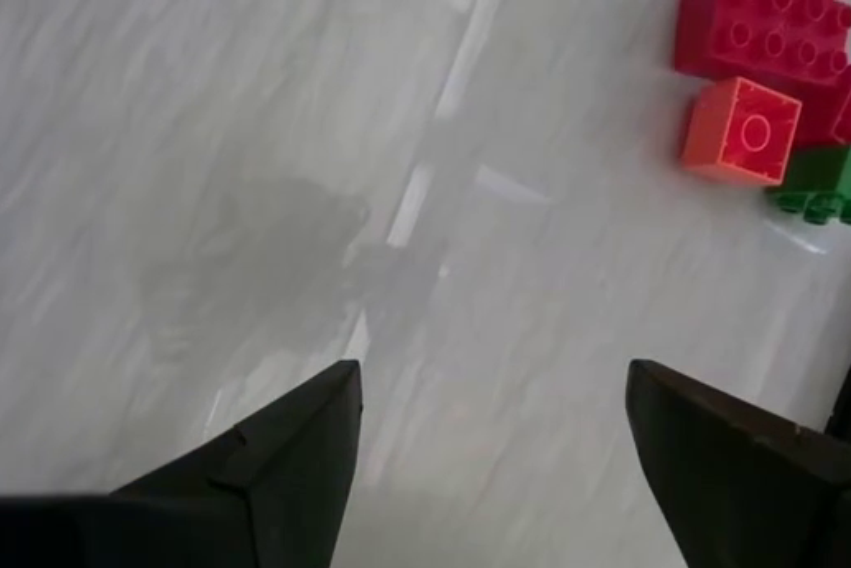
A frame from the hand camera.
From the viewpoint of this photo, the smaller orange block seen at (746, 116) is 20.2 centimetres away.
In camera coordinates, the red block seen at (772, 41) has a depth of 20.0 centimetres.
Measured across, the smaller orange block seen at (746, 116) comes to 3.9 centimetres.
